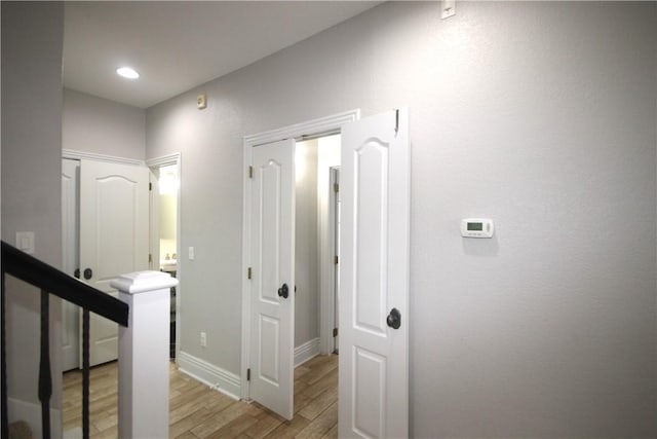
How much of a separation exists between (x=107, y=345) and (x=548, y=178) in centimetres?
412

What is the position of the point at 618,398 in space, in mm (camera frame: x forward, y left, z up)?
(1187, -1183, -729)

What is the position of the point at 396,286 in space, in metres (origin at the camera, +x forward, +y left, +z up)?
(1.57, -0.37, -0.36)

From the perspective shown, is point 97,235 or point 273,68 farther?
point 97,235

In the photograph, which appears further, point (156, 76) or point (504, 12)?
point (156, 76)

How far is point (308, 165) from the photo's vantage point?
10.4 feet

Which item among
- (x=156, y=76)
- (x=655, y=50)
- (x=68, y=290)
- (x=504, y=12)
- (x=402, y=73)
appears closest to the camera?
(x=68, y=290)

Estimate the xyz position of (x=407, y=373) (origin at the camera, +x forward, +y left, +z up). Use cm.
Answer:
(155, -42, -82)

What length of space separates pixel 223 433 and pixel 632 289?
2.49m

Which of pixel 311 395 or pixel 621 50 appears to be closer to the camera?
pixel 621 50

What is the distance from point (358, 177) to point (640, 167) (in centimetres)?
120

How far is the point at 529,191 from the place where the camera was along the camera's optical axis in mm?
1350

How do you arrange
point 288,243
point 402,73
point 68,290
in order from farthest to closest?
point 288,243 → point 402,73 → point 68,290

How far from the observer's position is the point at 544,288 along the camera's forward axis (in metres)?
1.32

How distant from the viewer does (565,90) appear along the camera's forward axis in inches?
50.4

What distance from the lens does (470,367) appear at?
1492 millimetres

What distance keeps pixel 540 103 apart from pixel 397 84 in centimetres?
72

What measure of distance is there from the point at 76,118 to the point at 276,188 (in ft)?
8.04

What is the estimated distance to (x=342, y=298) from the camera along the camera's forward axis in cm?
180

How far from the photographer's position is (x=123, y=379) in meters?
0.98

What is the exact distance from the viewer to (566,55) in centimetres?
128

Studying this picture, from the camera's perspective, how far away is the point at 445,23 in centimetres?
155

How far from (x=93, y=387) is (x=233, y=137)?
2.61 meters
